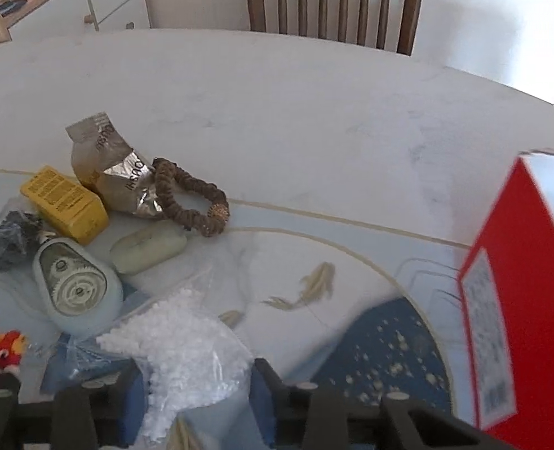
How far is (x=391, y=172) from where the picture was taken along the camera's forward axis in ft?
1.119

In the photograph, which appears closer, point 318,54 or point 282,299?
point 282,299

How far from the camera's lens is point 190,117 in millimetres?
385

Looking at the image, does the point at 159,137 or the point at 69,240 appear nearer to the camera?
the point at 69,240

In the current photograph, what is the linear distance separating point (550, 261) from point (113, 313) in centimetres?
24.0

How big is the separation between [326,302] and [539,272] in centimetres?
13.2

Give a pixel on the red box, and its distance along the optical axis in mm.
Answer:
[544,337], 160 mm

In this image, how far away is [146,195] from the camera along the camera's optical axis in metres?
0.278

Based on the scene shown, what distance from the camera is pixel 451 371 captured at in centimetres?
22.9

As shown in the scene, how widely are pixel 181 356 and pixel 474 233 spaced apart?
0.830 feet

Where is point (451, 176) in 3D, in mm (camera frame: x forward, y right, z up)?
(342, 153, 45)

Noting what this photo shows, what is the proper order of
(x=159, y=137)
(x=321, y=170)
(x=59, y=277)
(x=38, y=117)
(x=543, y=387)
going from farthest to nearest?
(x=38, y=117), (x=159, y=137), (x=321, y=170), (x=59, y=277), (x=543, y=387)

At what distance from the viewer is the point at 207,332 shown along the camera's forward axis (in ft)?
0.470

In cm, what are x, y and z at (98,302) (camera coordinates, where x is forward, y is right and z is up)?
(23.5, -10.7, -4.6)

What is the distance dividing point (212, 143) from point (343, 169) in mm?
114

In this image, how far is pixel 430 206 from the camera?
0.317 meters

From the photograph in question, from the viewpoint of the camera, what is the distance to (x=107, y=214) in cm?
28.6

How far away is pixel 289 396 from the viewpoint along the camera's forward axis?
0.330ft
